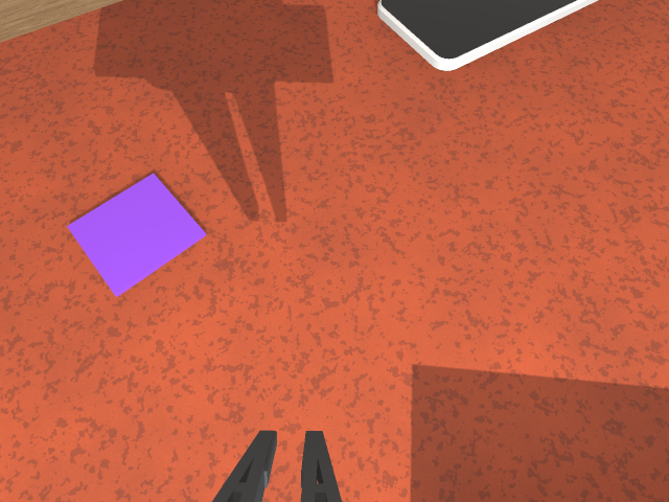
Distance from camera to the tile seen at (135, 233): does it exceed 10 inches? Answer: No.
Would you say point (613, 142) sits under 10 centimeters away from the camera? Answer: No.
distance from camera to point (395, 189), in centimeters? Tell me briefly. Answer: In this image, the depth of point (395, 189) is roughly 21.9 centimeters.
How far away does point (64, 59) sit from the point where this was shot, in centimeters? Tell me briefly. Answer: Looking through the camera, point (64, 59) is about 27.0 centimeters away.
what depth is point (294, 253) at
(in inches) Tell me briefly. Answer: In this image, the depth of point (294, 253) is roughly 8.0 inches.
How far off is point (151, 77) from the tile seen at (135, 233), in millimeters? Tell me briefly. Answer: The tile seen at (135, 233) and point (151, 77) are 110 millimeters apart.
